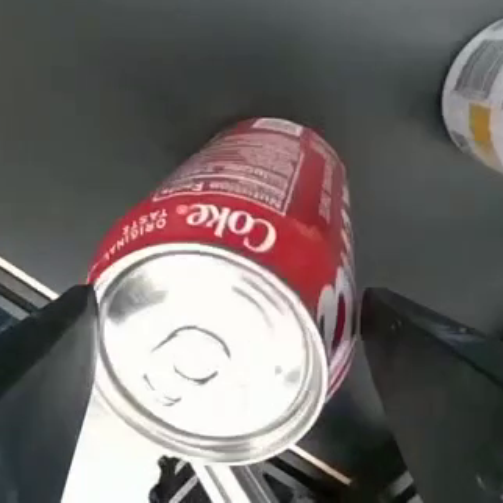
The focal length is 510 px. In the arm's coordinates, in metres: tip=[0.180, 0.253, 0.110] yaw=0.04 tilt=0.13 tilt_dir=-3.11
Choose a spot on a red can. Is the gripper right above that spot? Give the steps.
Red can: at (221, 316)
Where the gripper would land: (230, 311)
Error right in the picture ≈ -0.002 m
Error up in the picture ≈ 0.004 m
Picture right, in the arm's axes = (cos(yaw), sin(yaw)) = (cos(0.04), sin(0.04)) = (0.999, 0.040)
Picture up, in the arm's axes = (-sin(yaw), cos(yaw)) = (-0.040, 0.999)
Move = error right * picture right + error up * picture up = -0.002 * (0.999, 0.040) + 0.004 * (-0.040, 0.999) = (-0.002, 0.004) m
Goal = tip + move = (0.180, 0.253) + (-0.002, 0.004) = (0.178, 0.257) m
Length of the move = sqrt((-0.002)^2 + 0.004^2) = 0.004 m
Lined up (within 0.02 m)? 0.004 < 0.02, so yes
